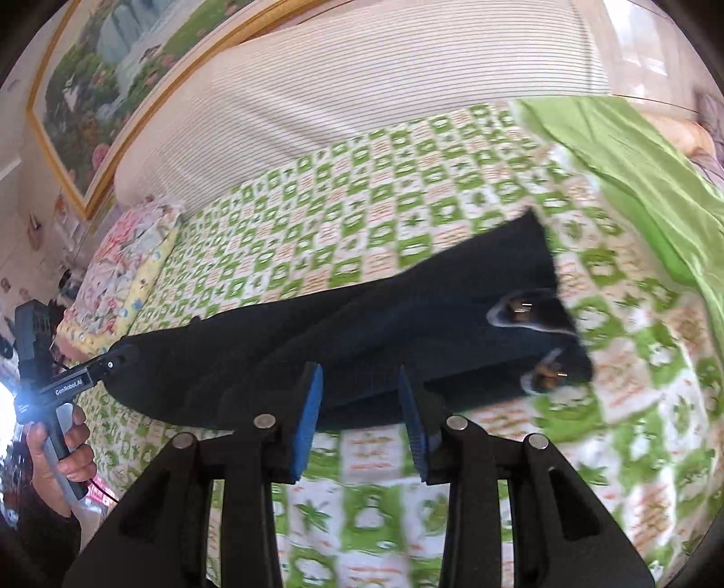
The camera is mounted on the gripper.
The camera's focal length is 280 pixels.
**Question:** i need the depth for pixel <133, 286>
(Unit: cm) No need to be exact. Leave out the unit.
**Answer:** 55

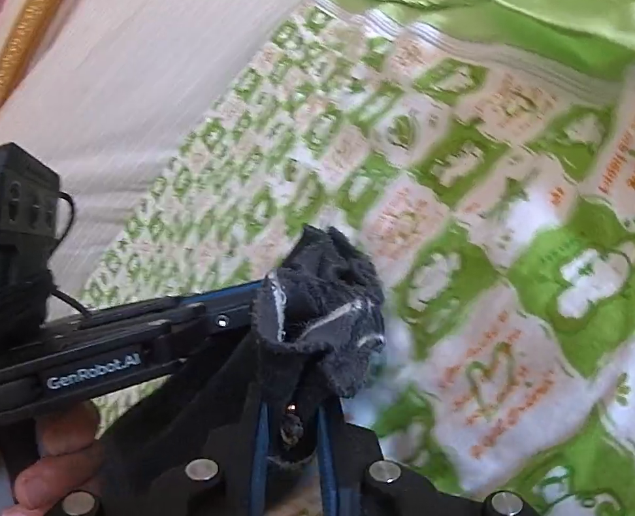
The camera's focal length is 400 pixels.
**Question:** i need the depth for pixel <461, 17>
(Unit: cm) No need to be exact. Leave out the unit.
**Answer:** 22

